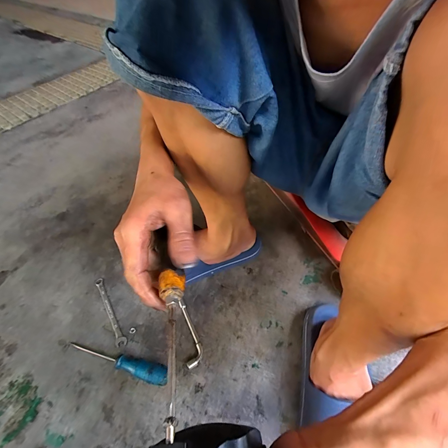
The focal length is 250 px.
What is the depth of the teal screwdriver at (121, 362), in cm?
43.4
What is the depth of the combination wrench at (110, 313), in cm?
48.9
